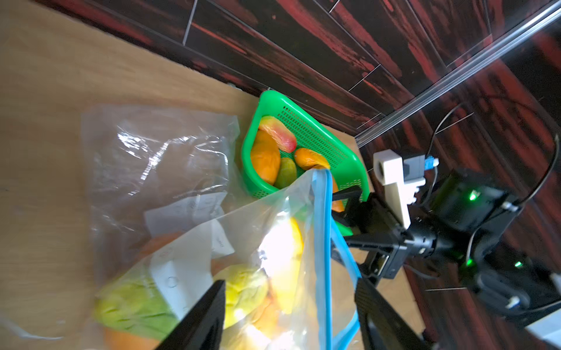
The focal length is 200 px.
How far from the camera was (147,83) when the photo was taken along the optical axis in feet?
1.237

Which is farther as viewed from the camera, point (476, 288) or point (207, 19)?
point (207, 19)

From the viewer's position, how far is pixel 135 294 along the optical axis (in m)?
0.172

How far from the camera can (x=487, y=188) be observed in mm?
222

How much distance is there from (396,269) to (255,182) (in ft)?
0.736

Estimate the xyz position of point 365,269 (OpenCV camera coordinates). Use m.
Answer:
(0.089, 0.098, 0.224)

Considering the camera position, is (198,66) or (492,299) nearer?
(492,299)

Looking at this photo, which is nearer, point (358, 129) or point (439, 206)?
point (439, 206)

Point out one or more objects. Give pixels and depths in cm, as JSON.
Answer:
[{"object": "green basket", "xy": [319, 133], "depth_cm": 52.6}]

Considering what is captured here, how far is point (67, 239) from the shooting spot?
9.25 inches

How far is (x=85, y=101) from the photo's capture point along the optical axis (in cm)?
30.2

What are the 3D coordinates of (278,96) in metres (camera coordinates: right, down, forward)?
(-0.020, -0.176, 0.456)

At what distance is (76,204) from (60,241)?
0.142ft

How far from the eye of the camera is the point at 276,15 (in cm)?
39.6

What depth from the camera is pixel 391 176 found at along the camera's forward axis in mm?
220

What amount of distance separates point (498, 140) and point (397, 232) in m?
0.613

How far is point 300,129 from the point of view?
1.702 feet

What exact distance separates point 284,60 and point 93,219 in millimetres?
470
